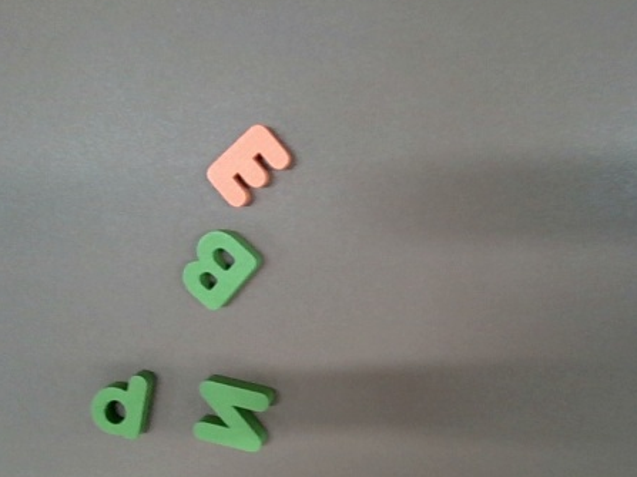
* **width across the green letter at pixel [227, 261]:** 3.4 centimeters.
